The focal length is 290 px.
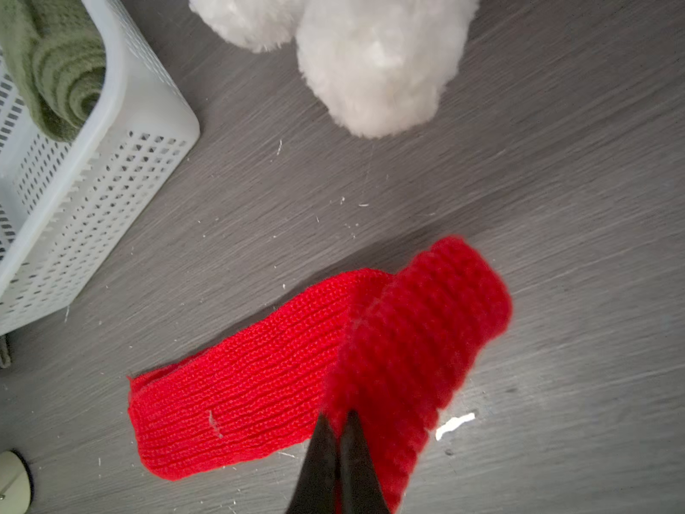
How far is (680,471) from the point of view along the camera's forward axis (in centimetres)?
16.4

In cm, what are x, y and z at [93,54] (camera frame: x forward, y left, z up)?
(23.2, 19.6, 14.9)

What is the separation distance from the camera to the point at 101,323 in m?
0.356

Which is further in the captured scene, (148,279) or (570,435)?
(148,279)

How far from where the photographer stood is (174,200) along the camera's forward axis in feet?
0.975

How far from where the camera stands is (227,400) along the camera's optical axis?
26.0 centimetres

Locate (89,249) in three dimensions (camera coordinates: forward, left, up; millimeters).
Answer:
(283, 245, 7)

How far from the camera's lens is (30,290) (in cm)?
27.2

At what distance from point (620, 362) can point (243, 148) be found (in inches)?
12.39

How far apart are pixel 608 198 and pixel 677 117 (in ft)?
0.164

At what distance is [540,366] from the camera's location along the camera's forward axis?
18.8 centimetres

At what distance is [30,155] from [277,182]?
1.143 feet

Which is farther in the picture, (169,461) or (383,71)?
(169,461)

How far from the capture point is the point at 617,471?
175mm

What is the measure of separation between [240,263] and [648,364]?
302mm

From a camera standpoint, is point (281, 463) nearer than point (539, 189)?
No

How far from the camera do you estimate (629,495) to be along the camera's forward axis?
173mm

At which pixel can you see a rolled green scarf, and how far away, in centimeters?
[64,67], 23.4 centimeters
